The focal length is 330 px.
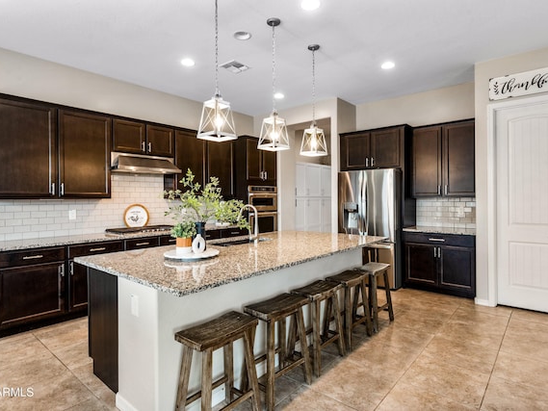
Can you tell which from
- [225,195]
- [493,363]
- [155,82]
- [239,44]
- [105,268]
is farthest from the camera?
[225,195]

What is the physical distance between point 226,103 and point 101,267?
1462mm

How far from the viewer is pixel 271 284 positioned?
2.55 m

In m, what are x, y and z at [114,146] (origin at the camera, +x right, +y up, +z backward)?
(-1.99, 0.73, -4.15)

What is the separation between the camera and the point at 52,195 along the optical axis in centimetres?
363

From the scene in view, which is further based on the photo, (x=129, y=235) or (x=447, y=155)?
(x=447, y=155)

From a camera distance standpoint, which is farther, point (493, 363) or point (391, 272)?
point (391, 272)

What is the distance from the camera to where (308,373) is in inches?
92.9

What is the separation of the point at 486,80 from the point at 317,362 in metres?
3.77

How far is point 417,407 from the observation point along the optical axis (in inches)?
82.1

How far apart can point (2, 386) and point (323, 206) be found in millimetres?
6046

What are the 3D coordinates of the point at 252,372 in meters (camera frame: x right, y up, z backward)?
(-0.13, -0.99, -1.97)

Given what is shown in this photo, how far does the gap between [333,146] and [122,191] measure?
3296 mm

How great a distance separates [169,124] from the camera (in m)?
5.08

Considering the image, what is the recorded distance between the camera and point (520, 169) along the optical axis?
384 cm

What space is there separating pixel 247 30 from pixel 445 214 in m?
3.81

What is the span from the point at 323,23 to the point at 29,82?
3273 mm

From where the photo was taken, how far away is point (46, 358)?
2.75m

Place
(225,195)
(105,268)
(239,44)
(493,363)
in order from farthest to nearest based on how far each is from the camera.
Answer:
1. (225,195)
2. (239,44)
3. (493,363)
4. (105,268)

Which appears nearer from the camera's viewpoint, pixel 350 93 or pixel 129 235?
pixel 129 235

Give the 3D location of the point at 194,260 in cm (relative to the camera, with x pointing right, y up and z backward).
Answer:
(-55, -38, -228)

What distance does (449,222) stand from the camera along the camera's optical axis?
16.3 feet

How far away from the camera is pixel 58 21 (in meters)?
3.01
